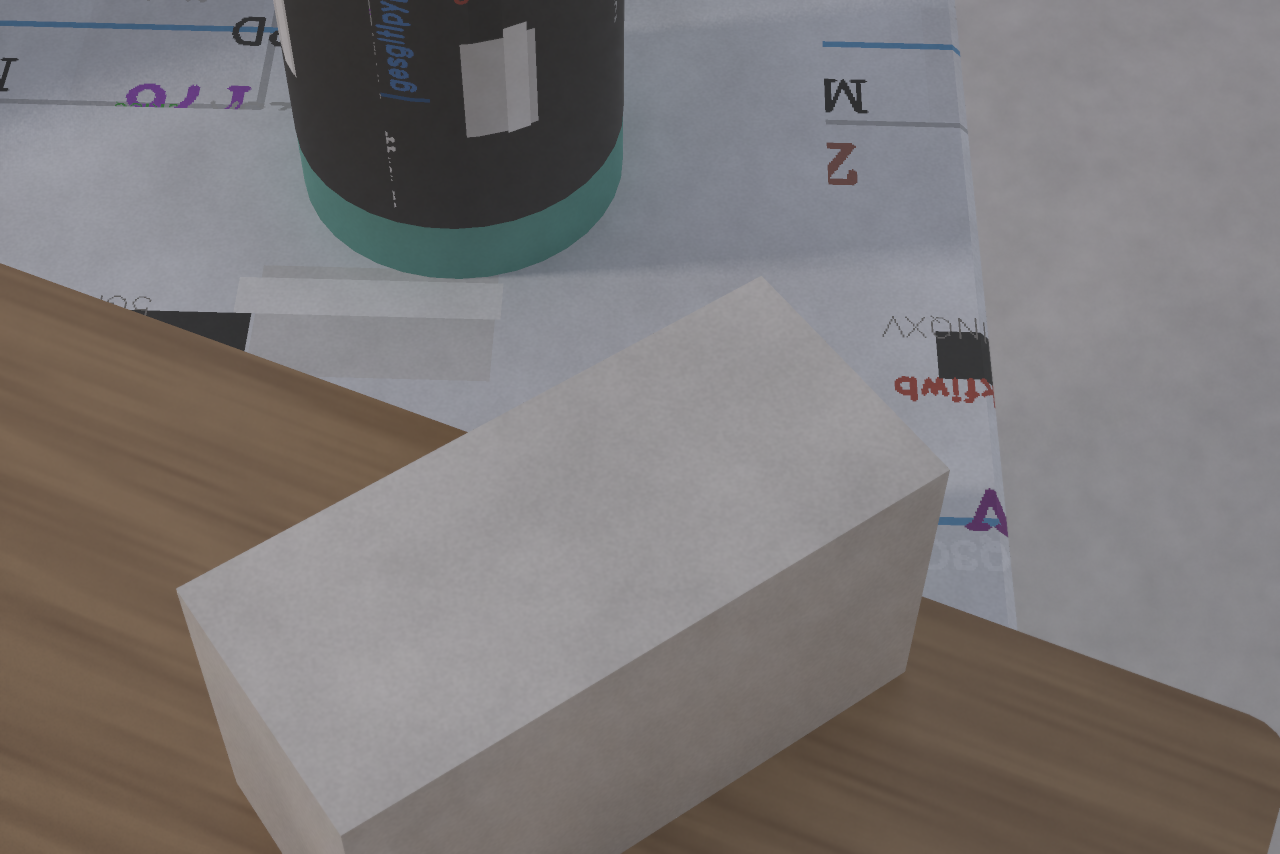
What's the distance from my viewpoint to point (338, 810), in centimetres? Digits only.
27.8

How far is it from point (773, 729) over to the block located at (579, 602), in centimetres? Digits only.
6.0

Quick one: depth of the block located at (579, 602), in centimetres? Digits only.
29.8

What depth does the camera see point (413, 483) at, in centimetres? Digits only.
31.1

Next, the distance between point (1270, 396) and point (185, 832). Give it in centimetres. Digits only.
118.6

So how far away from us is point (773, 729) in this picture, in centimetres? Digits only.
34.3

